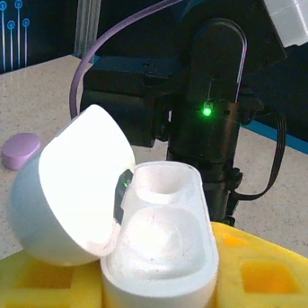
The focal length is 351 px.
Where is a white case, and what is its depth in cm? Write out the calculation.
Position in the image: (160, 254)
Opposite edges: (44, 147), (212, 305)
Size in the image = √((212 - 44)² + (305 - 147)²) = 231 px
Real size ≈ 3.8 cm
Depth = focal length · real size / size in the image = 351 · 3.8 / 231 = 5.8 cm
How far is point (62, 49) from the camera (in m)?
0.835
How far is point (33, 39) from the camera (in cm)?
74.8
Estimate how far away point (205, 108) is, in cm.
25.8
